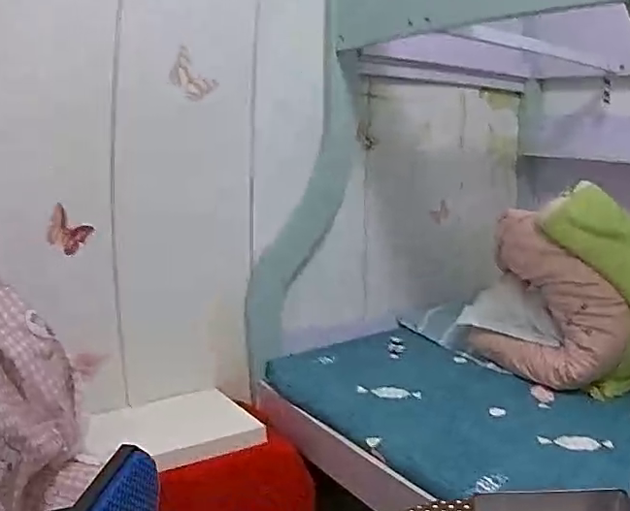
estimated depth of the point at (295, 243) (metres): 1.76
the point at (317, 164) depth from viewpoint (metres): 1.77
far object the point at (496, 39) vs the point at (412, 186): point at (412, 186)
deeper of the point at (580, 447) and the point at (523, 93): point at (523, 93)
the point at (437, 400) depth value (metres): 1.47
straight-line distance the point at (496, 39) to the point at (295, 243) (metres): 0.82
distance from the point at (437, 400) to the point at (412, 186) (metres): 0.79
